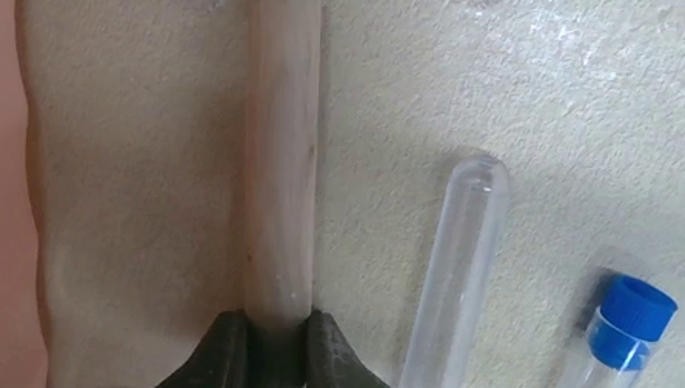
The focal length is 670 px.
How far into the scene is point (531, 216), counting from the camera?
14.6 centimetres
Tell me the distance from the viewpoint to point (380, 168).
14.3 centimetres
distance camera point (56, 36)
13.6 centimetres
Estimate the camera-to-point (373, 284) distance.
15.1 centimetres
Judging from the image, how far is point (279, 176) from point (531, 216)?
5.4 centimetres
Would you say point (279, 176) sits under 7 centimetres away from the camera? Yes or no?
No
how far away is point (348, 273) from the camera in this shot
15.1 centimetres
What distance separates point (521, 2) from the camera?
13.2 centimetres
